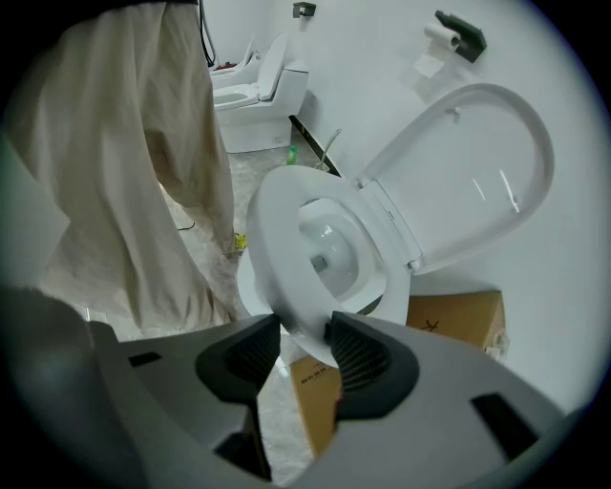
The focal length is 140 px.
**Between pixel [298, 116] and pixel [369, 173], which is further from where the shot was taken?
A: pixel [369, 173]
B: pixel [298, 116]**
B: pixel [298, 116]

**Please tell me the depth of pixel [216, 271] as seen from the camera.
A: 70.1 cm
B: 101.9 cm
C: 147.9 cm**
A: 70.1 cm

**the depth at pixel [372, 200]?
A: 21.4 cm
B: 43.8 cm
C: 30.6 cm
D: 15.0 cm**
B: 43.8 cm

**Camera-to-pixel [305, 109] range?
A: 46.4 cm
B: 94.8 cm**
B: 94.8 cm

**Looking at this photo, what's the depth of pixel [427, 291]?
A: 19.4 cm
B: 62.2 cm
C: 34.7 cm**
B: 62.2 cm

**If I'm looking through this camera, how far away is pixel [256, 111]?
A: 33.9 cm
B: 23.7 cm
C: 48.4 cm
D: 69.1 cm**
D: 69.1 cm

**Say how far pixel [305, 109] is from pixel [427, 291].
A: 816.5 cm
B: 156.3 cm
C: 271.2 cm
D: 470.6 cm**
B: 156.3 cm

